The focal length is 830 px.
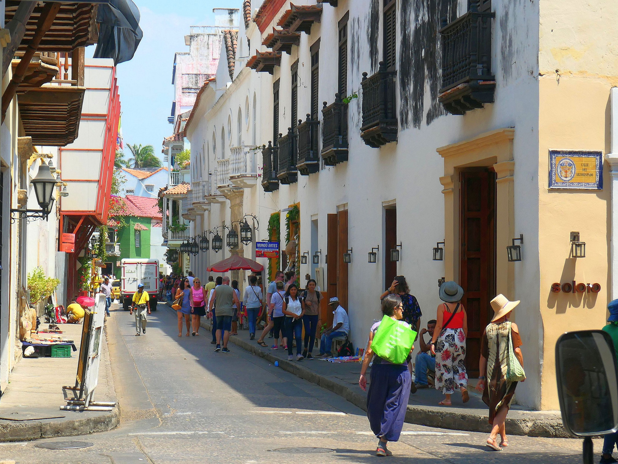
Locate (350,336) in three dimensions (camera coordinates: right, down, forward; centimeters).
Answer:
(89, 224, 1780)

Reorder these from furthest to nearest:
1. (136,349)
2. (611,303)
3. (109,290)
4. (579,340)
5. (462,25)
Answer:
(109,290) > (136,349) > (462,25) > (611,303) > (579,340)

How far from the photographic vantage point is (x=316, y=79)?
20.9m

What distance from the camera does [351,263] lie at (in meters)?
18.1

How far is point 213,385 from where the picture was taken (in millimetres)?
13974

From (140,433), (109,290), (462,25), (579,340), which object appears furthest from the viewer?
(109,290)

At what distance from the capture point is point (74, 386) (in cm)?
1179

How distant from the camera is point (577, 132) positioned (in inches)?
391

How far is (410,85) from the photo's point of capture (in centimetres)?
1416

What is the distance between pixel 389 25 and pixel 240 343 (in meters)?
9.93

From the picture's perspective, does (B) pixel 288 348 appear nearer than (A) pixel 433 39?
No

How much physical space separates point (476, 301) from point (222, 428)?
4662mm

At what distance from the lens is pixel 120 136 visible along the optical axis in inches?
2396

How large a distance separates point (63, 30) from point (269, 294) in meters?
12.3

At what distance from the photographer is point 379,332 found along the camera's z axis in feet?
27.8

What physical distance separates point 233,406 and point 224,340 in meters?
8.46

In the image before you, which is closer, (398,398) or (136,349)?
(398,398)

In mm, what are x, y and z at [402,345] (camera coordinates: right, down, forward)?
(947, 1143, 8392)

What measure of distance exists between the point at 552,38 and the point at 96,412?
7.06 m

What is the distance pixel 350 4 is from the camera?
1791 cm

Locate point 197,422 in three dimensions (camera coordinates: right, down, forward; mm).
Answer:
(-1382, 2347, 10263)

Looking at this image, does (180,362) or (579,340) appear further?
(180,362)

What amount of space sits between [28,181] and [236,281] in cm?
668
